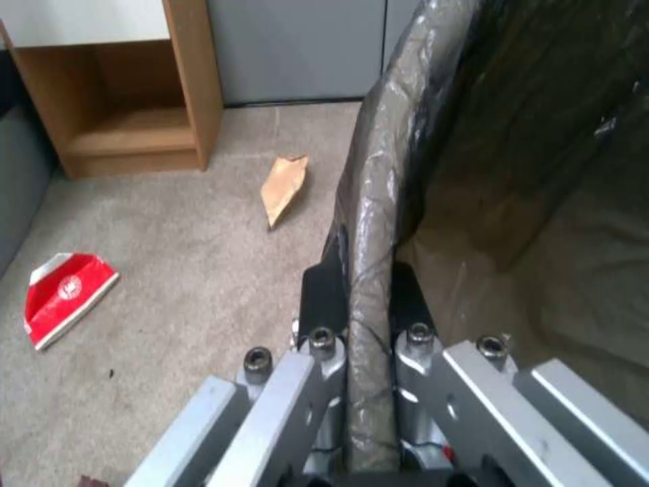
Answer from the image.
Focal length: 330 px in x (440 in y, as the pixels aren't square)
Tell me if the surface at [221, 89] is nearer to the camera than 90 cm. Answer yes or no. No
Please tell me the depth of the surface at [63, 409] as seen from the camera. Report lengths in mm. 546 mm
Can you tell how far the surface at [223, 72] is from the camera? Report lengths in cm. 115.3 cm
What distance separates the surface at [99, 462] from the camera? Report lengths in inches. 19.7 in
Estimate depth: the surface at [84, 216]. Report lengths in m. 0.836 m
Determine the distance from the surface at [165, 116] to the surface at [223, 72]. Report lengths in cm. 23.5 cm
